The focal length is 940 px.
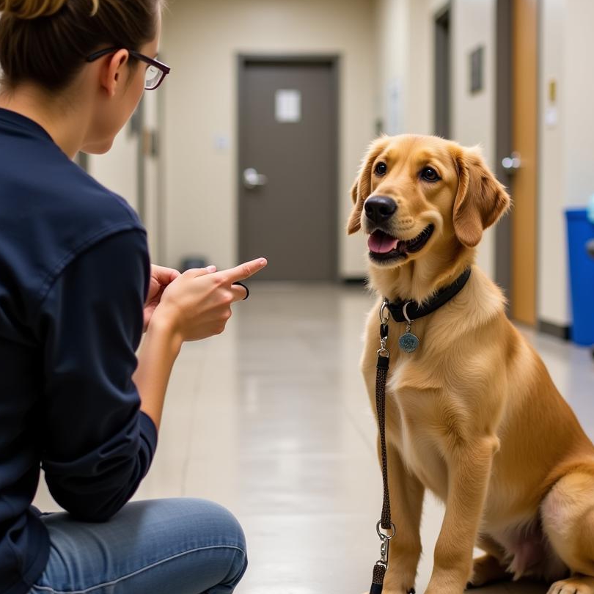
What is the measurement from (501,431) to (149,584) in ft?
2.85

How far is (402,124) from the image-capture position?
10.2 m

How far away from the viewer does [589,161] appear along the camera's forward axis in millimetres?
6251

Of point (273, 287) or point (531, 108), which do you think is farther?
point (273, 287)

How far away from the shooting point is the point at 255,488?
2838 millimetres

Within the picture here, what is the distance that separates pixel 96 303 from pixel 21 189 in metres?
0.16

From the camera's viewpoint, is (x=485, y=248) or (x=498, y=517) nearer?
(x=498, y=517)

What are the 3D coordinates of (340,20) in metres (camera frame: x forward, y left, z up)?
(11.84, -0.55, 3.47)

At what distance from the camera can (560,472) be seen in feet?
6.28

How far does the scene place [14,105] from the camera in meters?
1.17

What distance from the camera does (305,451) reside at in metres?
3.34

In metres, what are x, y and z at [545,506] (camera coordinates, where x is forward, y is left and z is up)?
(1.89, -0.50, -0.42)

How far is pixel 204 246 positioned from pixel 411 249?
33.2ft

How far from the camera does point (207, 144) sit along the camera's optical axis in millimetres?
11809

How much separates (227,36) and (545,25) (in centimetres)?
593

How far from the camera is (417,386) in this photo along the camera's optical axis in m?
1.76

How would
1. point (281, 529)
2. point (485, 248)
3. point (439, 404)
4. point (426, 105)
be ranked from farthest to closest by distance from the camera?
point (426, 105), point (485, 248), point (281, 529), point (439, 404)

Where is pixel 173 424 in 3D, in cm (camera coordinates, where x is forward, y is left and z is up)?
(376, 49, -51)

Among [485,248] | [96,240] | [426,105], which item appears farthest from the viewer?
[426,105]

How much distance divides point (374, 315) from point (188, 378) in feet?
10.3

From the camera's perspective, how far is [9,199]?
1077 millimetres

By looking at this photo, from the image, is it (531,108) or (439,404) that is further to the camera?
(531,108)

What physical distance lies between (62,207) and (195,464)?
2130mm
